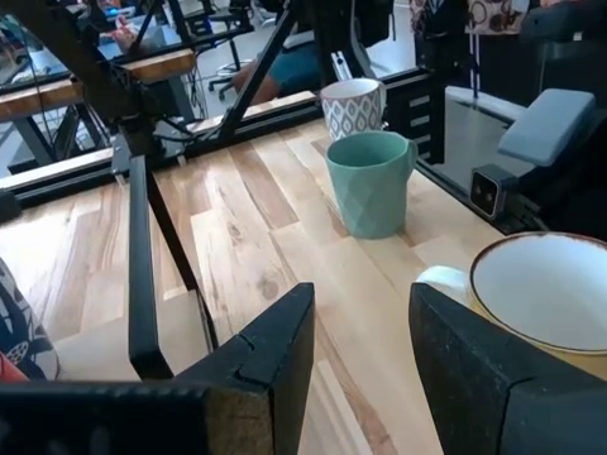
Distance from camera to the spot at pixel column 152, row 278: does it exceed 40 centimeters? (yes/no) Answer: no
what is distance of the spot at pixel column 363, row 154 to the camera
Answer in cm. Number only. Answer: 46.9
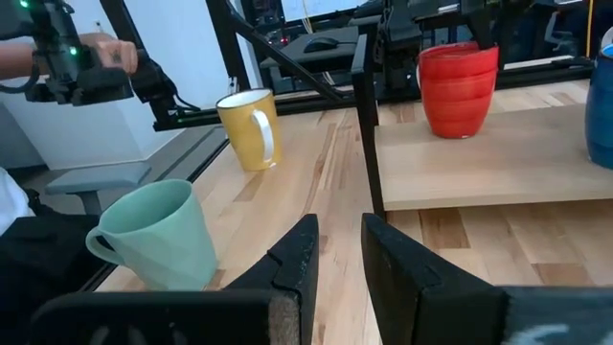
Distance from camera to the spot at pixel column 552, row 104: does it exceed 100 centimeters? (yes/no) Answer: no
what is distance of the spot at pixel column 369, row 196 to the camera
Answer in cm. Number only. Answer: 40.9
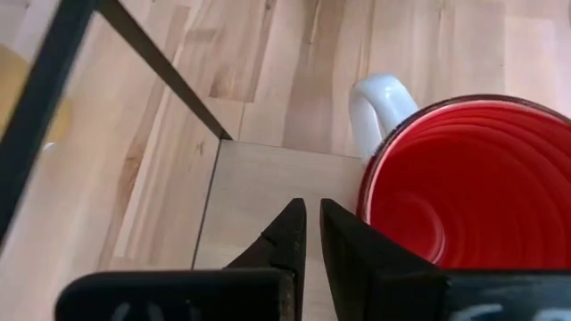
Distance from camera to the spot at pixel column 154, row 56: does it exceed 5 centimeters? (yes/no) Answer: yes
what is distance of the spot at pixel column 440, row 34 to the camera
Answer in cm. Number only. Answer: 27.6
